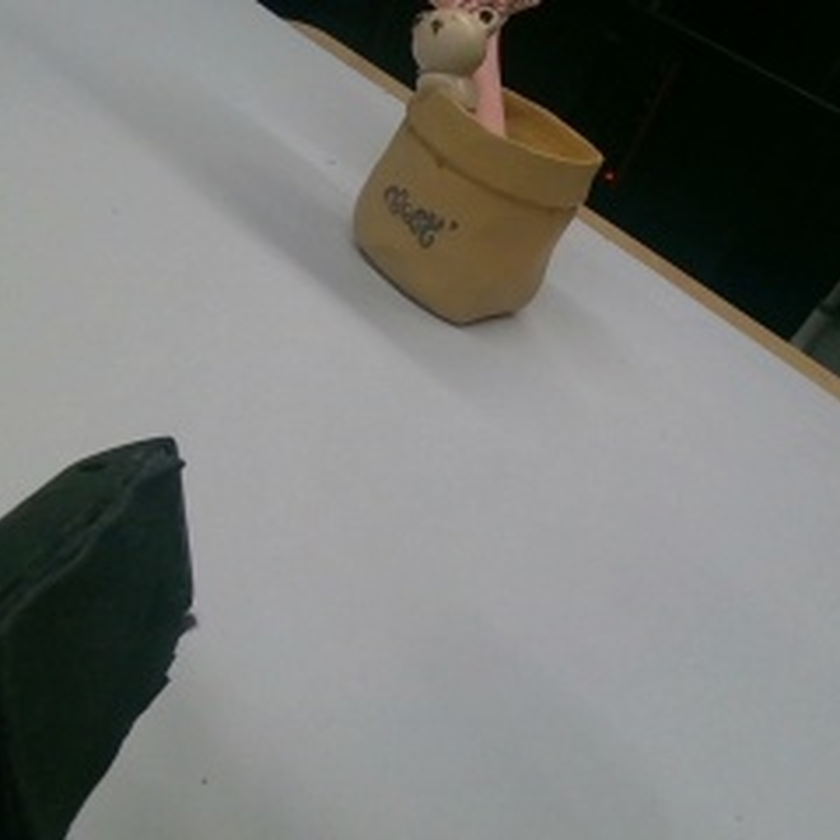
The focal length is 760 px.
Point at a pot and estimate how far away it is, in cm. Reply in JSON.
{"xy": [474, 211], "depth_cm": 28.2}
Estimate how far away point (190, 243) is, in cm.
28.3
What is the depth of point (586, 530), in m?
0.240
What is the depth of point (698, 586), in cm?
23.9
